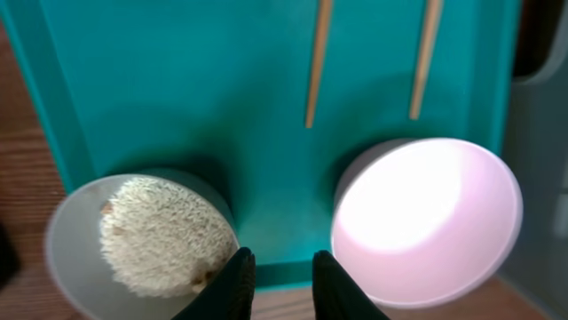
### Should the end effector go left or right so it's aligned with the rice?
Left

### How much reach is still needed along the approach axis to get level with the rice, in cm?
9.8 cm

